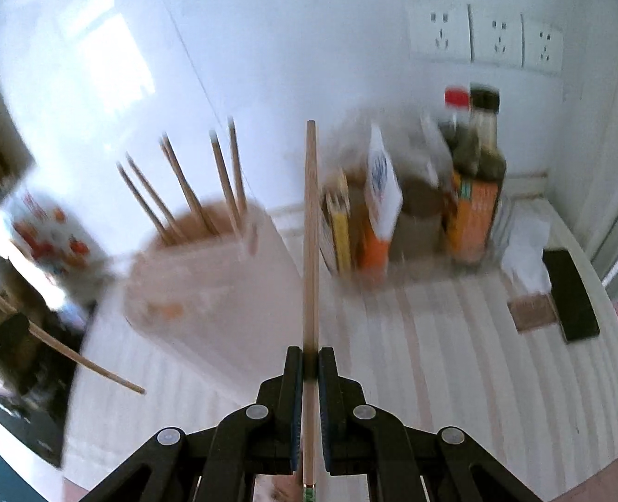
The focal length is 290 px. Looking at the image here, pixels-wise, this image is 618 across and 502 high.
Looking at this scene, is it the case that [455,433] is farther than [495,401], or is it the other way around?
[495,401]

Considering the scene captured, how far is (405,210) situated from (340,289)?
0.144 metres

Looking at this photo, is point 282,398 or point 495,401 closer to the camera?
point 282,398

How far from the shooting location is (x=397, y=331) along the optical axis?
1.081 ft

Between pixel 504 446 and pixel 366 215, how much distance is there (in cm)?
30.9

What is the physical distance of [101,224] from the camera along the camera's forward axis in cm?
45.7

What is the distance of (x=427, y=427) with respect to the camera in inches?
9.67

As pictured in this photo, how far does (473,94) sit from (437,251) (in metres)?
0.200

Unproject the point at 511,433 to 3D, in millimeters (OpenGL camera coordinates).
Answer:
(226, -192, -206)

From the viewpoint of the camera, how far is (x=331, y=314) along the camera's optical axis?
0.368 metres

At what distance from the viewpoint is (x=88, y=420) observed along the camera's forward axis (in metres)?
0.323

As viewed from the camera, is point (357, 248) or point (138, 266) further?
point (357, 248)

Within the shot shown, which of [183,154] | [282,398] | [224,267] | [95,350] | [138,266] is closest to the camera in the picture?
[282,398]

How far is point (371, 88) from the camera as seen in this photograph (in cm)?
31.8

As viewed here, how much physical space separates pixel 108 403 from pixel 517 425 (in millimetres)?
594

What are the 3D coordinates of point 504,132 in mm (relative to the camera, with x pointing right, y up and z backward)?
(302, 197, -345)

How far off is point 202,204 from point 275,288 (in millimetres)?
111

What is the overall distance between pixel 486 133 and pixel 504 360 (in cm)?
25.6

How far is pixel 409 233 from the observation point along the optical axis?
0.314 m

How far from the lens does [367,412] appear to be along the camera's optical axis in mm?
73

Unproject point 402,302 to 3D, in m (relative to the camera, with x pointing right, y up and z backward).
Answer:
(0.121, -0.065, -0.353)

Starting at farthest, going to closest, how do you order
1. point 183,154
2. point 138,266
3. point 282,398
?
1. point 183,154
2. point 138,266
3. point 282,398

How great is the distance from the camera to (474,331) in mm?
300
